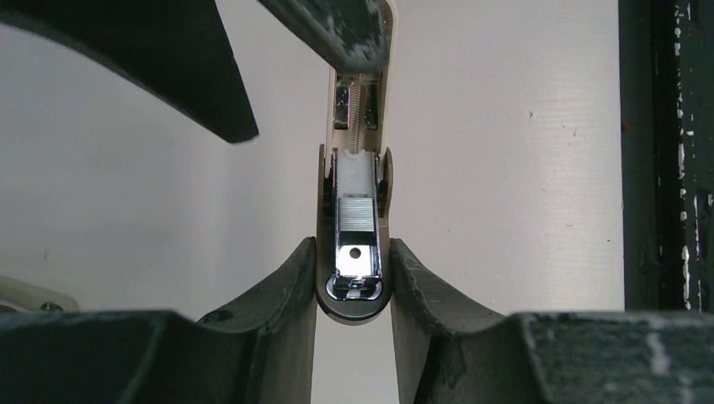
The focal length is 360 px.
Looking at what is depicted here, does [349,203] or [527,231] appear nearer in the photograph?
[349,203]

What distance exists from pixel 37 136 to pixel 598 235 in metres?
0.535

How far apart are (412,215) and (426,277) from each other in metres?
0.210

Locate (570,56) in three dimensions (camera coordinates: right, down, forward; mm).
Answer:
(176, -124, 301)

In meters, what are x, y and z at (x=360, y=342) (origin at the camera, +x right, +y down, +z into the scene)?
(0.001, 0.116, 0.306)

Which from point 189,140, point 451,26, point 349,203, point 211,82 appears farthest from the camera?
point 189,140

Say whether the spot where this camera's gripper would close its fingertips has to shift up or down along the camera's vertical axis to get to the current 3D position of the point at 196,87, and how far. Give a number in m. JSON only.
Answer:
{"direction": "up", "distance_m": 0.066}

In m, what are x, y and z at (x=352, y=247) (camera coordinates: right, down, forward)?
(-0.003, 0.014, 0.122)

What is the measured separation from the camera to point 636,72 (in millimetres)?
295

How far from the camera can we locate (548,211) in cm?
29.3

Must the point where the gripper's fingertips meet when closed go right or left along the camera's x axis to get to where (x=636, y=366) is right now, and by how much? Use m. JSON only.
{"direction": "right", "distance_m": 0.026}

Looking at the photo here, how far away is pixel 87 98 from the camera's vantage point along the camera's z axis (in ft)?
1.193

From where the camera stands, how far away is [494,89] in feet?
1.008

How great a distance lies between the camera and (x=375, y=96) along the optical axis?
0.435 ft

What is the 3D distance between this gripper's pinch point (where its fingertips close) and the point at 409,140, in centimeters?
18.6

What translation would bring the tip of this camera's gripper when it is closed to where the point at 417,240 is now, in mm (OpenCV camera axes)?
(50, 12, 157)

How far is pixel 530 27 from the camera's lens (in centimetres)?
30.7

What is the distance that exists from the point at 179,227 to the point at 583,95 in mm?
372

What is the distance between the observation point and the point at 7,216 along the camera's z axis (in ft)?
1.199

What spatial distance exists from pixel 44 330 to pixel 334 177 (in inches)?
4.03

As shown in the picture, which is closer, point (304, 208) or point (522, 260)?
point (522, 260)

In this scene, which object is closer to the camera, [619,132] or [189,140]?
[619,132]

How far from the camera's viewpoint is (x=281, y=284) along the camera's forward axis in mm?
96

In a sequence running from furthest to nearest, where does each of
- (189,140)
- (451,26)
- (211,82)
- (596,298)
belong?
(189,140)
(451,26)
(596,298)
(211,82)

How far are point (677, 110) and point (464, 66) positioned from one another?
0.170 m

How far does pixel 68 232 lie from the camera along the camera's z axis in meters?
0.354

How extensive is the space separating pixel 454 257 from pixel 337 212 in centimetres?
19.9
